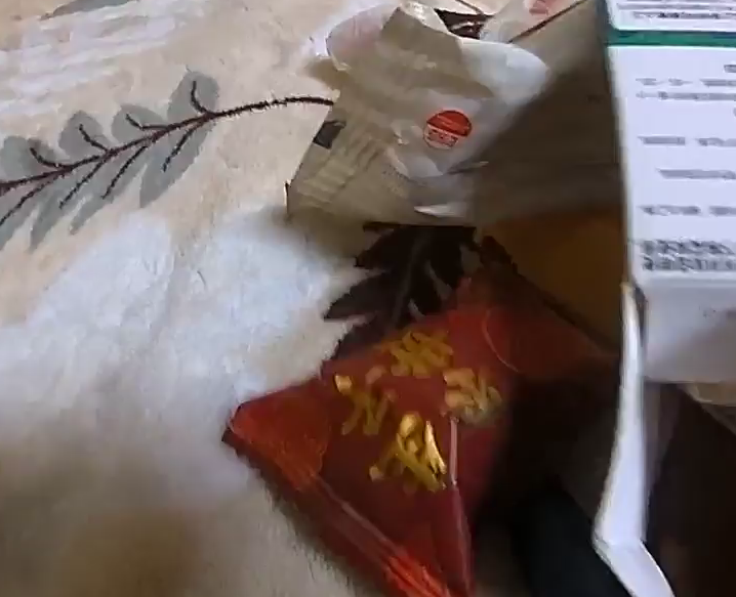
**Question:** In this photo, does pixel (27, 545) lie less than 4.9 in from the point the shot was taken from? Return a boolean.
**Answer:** true

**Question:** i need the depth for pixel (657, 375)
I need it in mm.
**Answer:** 80 mm.

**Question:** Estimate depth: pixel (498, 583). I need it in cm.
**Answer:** It's 9.8 cm away.

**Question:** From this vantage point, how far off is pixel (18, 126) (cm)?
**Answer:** I'd say 18.4 cm.

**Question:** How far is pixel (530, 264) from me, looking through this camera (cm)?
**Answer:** Depth: 11.4 cm.

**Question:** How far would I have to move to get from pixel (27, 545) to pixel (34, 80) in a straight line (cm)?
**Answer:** Close to 18.0 cm.

